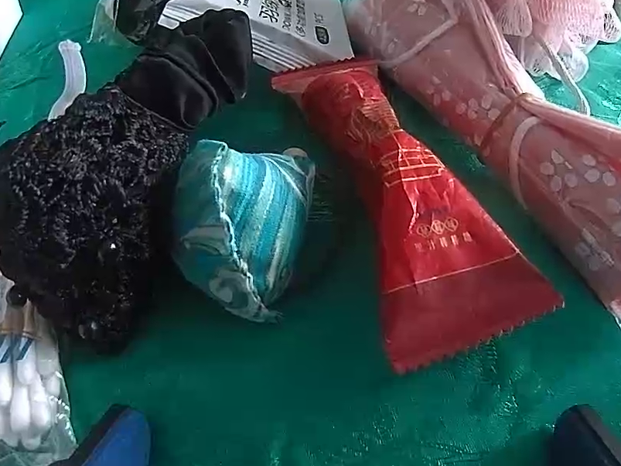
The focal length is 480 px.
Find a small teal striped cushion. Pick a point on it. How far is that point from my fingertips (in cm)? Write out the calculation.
Where the fingertips would meet: pixel (347, 397), depth ≈ 13.1 cm
Small teal striped cushion: pixel (242, 229), depth ≈ 10.8 cm
Ahead = object depth − fingertip depth = 10.8 − 13.1 = -2.3 cm
Right of the fingertips ≈ -2.4 cm
Down from the fingertips ≈ -4.5 cm
Distance = √(ahead² + right² + down²) = √((-2.3)² + (-2.4)² + (-4.5)²) = 5.6 cm
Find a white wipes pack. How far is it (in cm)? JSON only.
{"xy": [273, 5], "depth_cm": 17.2}
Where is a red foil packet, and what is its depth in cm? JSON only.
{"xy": [420, 221], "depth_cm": 11.1}
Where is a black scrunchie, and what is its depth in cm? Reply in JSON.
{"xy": [196, 66], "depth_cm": 13.4}
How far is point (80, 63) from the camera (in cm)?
10.9
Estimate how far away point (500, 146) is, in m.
0.149
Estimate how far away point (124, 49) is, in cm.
22.9
